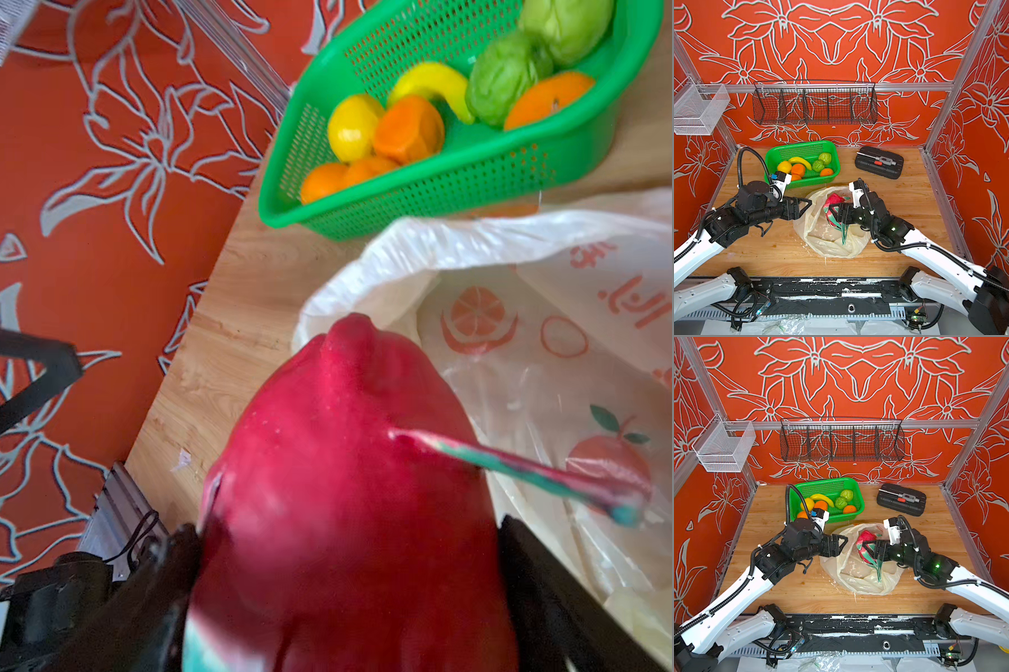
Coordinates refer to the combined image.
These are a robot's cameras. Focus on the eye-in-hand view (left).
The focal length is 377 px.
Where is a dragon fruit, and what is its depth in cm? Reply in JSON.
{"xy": [338, 465], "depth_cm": 7.5}
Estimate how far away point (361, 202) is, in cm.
34.5
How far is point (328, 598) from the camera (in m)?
0.066
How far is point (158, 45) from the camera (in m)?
0.630
